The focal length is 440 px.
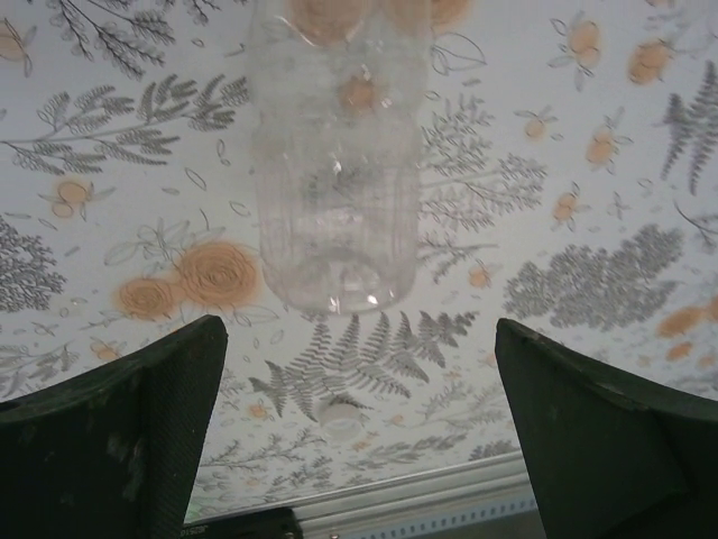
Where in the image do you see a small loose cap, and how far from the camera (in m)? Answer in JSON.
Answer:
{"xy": [339, 418], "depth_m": 0.333}

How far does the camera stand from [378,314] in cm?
27.6

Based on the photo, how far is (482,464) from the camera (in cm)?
41.2

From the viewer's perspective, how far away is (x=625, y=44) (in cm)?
19.9

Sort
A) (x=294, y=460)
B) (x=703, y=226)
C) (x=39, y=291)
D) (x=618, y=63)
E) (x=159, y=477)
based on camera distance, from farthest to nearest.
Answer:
(x=294, y=460) > (x=703, y=226) > (x=39, y=291) > (x=618, y=63) > (x=159, y=477)

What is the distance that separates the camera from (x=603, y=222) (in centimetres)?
25.9

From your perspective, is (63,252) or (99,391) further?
(63,252)

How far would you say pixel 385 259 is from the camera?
0.825ft

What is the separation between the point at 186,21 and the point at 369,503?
420mm

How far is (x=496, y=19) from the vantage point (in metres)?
0.18

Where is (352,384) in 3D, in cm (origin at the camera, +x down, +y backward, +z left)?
(8.1, -31.2, 0.1)

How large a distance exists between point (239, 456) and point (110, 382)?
29.3 centimetres

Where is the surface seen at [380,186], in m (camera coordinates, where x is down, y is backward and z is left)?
(-0.042, -0.223, -0.013)

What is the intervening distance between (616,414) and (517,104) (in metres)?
0.17

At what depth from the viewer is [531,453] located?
0.12 metres

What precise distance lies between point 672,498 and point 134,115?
0.691 feet

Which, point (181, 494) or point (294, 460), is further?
point (294, 460)

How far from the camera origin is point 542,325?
12.03 inches
